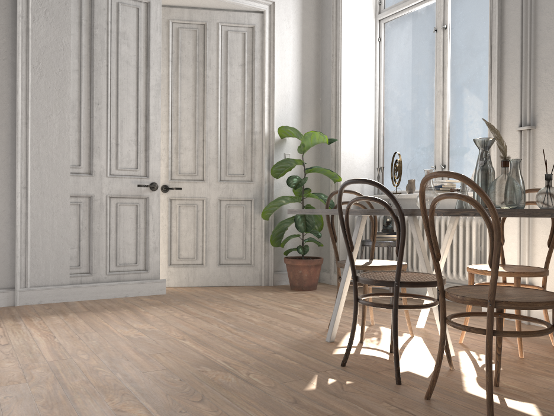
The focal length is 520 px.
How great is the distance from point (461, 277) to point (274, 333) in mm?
1812

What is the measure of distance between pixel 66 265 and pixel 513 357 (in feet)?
11.3

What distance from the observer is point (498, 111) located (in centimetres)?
382

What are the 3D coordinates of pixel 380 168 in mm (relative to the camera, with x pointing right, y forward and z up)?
(1080, 5478, 411)

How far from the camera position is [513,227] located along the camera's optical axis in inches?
147

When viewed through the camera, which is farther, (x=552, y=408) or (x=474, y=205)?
(x=552, y=408)

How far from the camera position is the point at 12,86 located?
4.21m

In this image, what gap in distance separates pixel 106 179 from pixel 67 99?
0.73m

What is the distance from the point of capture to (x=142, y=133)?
479cm

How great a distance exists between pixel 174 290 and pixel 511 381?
338 centimetres

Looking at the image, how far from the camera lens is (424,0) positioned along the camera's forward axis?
514cm

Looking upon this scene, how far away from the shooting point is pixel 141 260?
15.7 feet

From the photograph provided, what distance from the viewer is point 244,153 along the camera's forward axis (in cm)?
540

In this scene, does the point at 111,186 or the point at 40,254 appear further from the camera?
the point at 111,186

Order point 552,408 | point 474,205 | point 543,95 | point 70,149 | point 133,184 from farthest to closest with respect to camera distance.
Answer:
1. point 133,184
2. point 70,149
3. point 543,95
4. point 552,408
5. point 474,205

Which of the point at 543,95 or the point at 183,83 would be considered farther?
the point at 183,83

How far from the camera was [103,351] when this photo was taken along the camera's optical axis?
2854 millimetres

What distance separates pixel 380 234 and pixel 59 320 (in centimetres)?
260

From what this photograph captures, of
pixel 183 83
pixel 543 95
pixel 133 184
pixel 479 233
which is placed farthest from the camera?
pixel 183 83

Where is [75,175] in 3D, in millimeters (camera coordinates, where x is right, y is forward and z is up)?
(-1706, 4466, 278)

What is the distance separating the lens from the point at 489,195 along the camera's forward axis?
2471mm

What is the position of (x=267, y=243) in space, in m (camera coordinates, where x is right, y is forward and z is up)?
(-0.10, 5.41, -0.37)

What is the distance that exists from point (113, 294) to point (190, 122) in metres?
1.86
